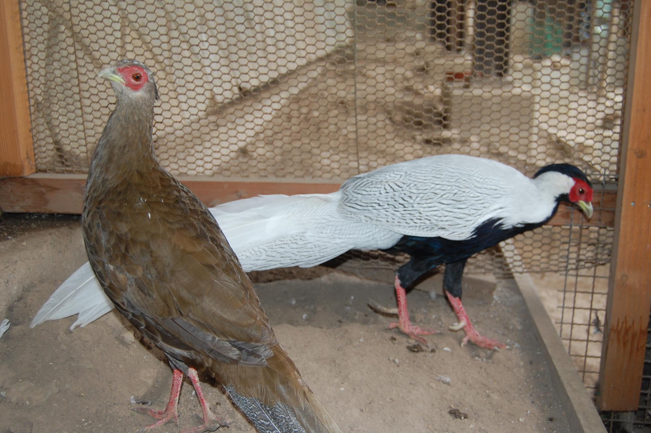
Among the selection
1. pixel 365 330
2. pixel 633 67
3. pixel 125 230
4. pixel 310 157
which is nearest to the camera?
pixel 125 230

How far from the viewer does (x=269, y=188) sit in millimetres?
2900

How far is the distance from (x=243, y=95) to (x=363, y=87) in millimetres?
2358

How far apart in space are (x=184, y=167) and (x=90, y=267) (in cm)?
111

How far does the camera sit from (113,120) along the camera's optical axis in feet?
6.30

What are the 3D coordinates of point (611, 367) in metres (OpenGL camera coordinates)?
(1.47, -0.77, -2.75)

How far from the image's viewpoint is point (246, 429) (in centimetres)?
208

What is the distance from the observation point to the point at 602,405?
9.26ft

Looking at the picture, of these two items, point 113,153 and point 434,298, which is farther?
point 434,298

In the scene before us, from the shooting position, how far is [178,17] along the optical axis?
2.96m

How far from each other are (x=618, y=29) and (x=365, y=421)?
92.8 inches

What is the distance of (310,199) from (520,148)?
2.62 meters

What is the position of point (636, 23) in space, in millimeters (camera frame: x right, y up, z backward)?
(1390, 861, -2395)

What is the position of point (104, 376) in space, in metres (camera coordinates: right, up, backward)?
(-0.89, -0.65, -2.17)

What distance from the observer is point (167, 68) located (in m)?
3.05

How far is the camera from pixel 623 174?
2.54 metres

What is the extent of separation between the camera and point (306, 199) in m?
2.62

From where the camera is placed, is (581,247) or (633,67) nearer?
(633,67)

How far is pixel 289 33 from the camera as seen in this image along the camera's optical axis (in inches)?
130

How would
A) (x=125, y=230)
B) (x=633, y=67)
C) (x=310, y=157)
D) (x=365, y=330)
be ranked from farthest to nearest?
(x=310, y=157), (x=365, y=330), (x=633, y=67), (x=125, y=230)

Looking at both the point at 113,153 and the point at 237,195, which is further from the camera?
the point at 237,195

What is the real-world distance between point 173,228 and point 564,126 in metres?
3.73

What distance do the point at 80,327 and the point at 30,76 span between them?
141 centimetres
